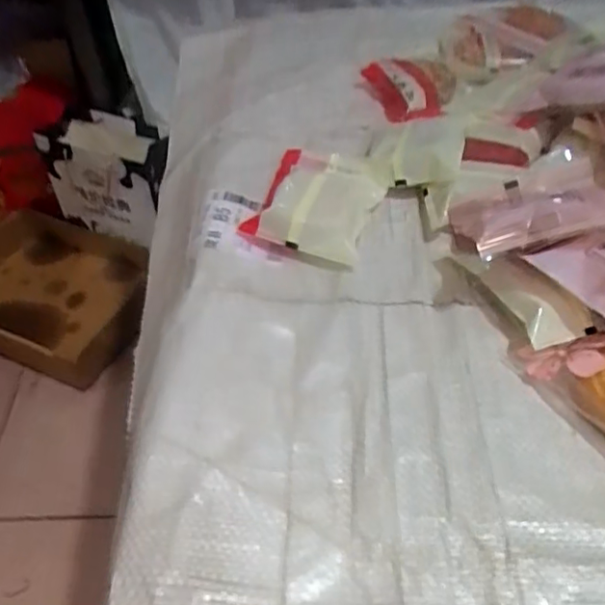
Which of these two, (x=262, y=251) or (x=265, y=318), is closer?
(x=265, y=318)

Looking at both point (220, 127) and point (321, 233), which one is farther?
point (220, 127)

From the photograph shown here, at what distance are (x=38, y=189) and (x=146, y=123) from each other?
1.013ft

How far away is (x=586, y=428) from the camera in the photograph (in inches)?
14.19

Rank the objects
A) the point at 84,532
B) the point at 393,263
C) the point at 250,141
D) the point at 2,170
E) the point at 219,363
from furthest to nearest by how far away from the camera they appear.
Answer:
the point at 2,170
the point at 84,532
the point at 250,141
the point at 393,263
the point at 219,363

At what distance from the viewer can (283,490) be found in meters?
0.349

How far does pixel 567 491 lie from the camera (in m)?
0.339

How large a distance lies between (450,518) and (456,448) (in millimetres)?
42

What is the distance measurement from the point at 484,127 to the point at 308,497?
1.156 feet

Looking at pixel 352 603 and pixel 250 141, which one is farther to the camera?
pixel 250 141

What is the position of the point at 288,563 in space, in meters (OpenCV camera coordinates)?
(-0.007, 0.137, 0.321)

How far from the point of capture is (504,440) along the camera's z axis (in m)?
0.359

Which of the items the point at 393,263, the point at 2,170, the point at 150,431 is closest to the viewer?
the point at 150,431

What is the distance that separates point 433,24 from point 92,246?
987 mm

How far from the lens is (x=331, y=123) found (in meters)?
0.601

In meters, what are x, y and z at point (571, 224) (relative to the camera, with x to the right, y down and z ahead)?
(0.168, -0.048, 0.382)

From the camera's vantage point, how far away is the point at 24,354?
1.188 meters

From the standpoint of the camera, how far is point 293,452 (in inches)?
14.33

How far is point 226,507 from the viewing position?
335 millimetres

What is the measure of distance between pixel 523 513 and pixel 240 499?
0.507 ft

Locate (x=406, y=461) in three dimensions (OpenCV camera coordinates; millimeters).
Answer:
(60, 93, 355)

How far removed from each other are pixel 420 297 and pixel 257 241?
0.449 ft

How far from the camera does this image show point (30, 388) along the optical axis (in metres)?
1.183
